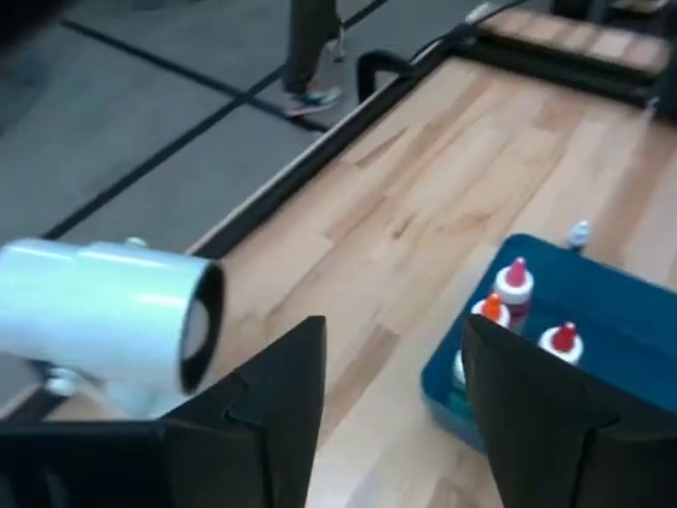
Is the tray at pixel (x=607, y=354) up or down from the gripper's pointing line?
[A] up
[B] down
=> B
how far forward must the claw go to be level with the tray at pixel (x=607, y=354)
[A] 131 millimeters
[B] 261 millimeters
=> B
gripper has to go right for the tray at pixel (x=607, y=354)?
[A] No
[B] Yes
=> B
